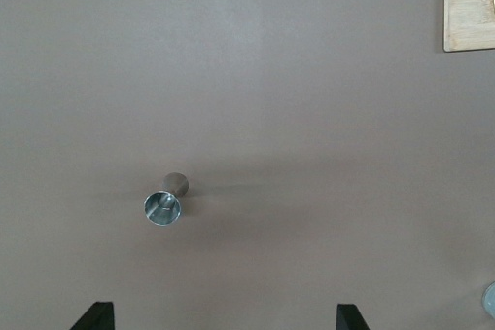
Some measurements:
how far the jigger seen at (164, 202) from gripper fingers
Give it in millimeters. 367 mm.
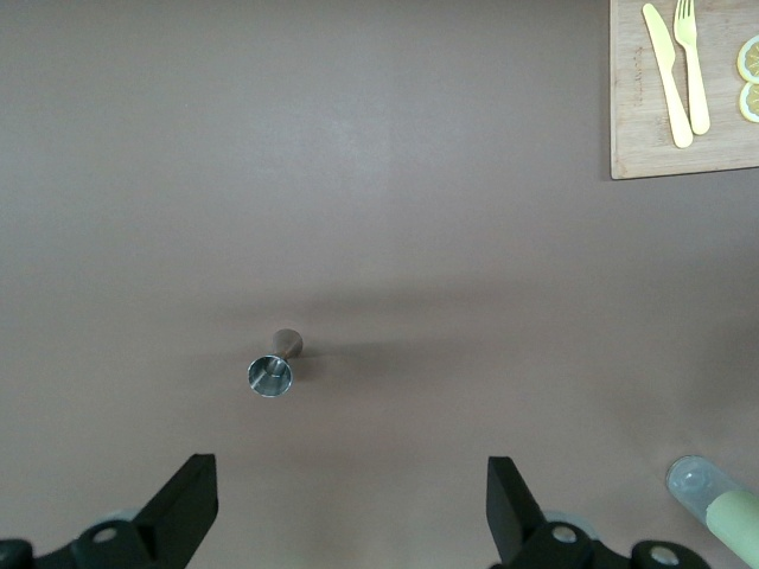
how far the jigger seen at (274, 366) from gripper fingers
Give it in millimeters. 366 mm.
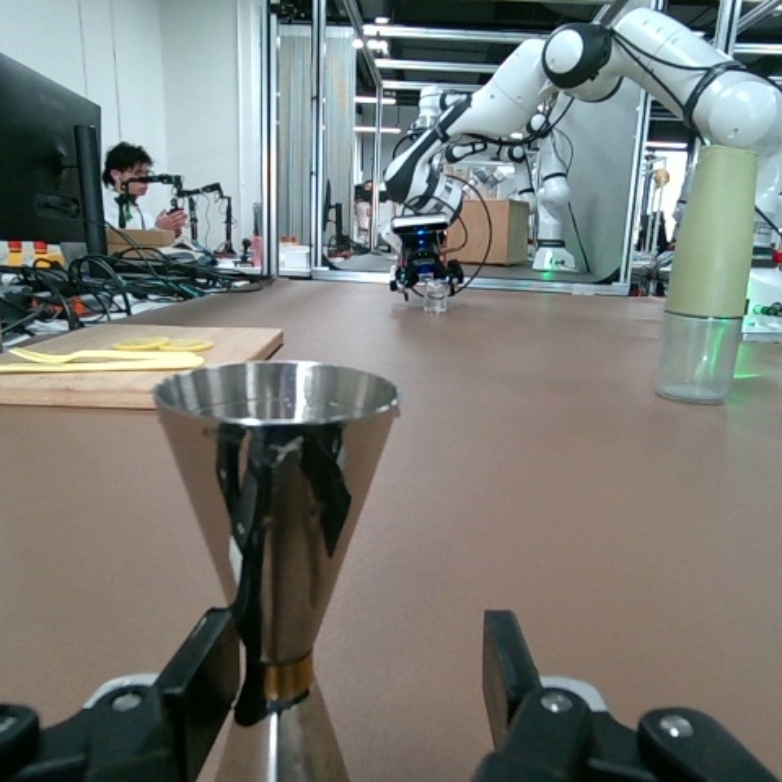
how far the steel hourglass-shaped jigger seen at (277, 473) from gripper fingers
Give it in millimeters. 85 mm.
